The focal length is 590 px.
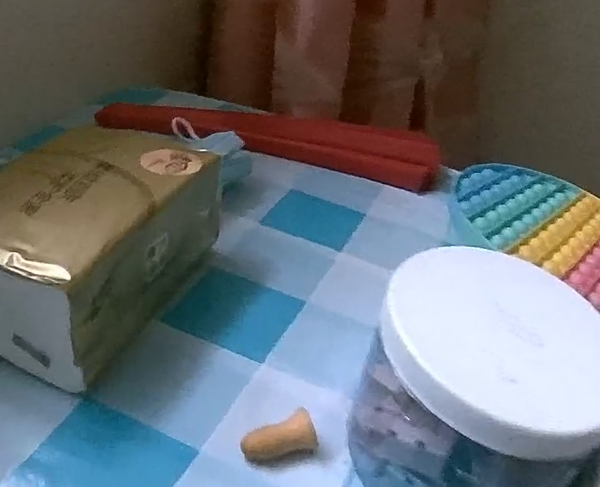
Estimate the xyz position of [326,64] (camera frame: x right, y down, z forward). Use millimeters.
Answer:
(29, -172, 545)

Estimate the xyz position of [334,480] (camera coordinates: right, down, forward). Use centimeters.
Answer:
(1.5, 8.7, 20.6)

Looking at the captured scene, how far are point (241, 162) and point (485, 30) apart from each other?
0.799 meters

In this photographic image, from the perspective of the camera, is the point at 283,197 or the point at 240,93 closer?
the point at 283,197

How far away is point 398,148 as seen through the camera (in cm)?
43.5

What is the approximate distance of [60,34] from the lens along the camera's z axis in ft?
1.412

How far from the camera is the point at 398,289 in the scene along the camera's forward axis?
7.85 inches

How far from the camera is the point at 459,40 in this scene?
2.793ft

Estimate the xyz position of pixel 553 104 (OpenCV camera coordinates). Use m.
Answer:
(0.475, -0.274, 1.002)

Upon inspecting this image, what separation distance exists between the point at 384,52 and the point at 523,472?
1.705ft

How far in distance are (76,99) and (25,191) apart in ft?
0.912

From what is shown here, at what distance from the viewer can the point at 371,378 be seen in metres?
0.203

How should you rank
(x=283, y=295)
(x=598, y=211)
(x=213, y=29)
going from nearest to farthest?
(x=283, y=295), (x=598, y=211), (x=213, y=29)

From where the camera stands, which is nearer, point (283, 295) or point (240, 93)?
point (283, 295)

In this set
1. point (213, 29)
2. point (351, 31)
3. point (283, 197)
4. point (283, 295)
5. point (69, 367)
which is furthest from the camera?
point (213, 29)

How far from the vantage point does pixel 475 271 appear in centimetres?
21.6

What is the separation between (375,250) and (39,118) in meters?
0.292

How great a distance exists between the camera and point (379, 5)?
1.911ft

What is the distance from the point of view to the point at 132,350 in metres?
0.246

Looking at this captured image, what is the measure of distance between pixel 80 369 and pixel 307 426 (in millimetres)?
89

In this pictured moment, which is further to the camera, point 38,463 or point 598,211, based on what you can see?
point 598,211

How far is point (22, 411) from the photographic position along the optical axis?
0.207 metres

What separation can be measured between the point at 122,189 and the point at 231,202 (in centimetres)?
13.0
